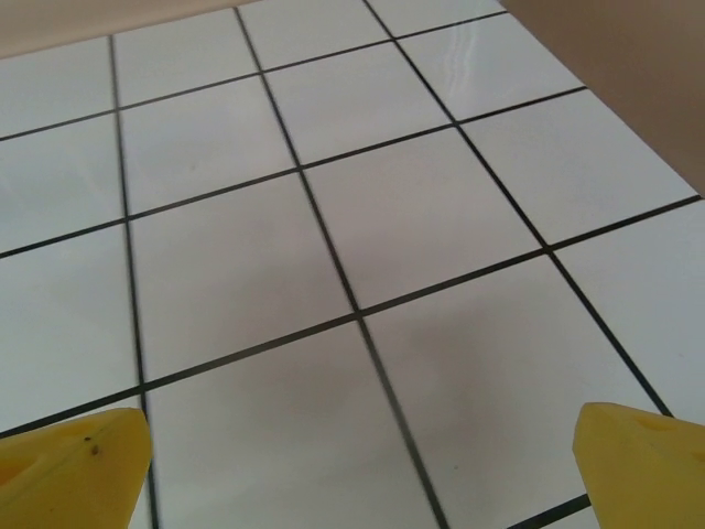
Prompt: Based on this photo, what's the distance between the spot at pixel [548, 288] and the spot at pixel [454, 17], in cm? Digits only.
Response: 23.8

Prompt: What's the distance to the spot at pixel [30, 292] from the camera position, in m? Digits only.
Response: 0.216

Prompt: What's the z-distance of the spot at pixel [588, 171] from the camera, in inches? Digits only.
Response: 9.5

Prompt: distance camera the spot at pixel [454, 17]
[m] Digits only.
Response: 0.330

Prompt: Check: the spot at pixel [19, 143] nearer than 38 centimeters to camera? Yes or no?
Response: Yes

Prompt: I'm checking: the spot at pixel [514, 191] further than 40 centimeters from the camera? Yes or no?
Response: No

